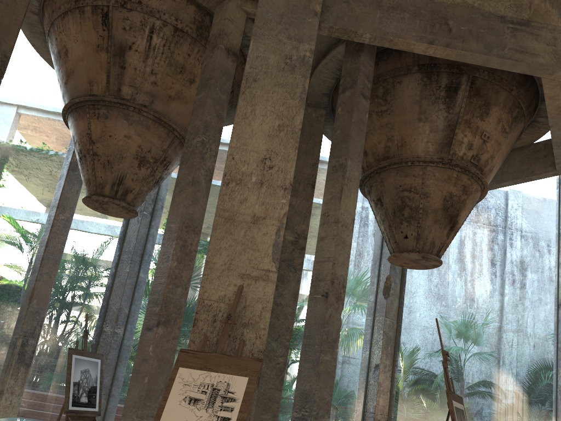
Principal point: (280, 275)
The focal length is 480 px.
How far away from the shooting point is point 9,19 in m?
6.18

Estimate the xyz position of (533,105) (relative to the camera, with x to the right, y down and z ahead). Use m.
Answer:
(3.87, -2.60, 7.36)

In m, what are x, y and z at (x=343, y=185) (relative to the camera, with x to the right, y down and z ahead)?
(0.78, -1.11, 5.93)

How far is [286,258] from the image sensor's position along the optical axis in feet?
25.8

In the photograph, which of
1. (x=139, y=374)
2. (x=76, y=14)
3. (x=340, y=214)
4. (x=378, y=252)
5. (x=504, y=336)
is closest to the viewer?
(x=139, y=374)

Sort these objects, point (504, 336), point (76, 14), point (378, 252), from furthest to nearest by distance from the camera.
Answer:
point (504, 336) → point (378, 252) → point (76, 14)

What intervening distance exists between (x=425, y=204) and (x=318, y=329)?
2774 mm

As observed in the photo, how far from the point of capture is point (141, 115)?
6.79 metres

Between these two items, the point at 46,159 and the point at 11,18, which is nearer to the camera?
the point at 11,18

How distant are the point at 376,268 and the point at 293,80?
1450 inches

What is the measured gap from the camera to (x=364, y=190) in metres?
7.95

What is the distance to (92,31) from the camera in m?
6.55

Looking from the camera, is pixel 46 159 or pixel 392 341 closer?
pixel 392 341

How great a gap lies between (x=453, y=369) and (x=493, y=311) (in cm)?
998

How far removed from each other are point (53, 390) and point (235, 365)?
127ft

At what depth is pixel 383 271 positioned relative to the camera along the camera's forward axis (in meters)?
10.1

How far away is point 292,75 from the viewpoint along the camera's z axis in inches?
181

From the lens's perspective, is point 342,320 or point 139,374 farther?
point 342,320

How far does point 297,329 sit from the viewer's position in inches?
1746

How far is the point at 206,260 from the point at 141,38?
4131mm

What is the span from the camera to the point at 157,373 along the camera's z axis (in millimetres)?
5296

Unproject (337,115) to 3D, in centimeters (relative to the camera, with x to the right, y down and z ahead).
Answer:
(76, -211, 635)

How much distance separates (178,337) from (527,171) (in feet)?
22.2
